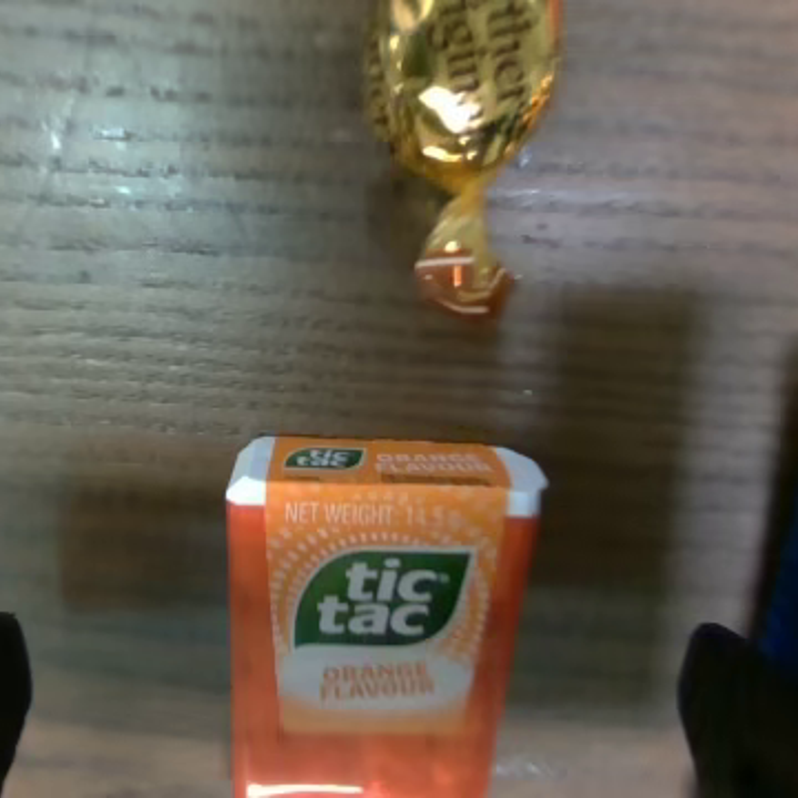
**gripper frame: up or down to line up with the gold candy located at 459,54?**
up

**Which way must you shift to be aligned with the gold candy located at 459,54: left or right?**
right

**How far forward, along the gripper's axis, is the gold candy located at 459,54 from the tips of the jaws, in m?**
0.009 meters

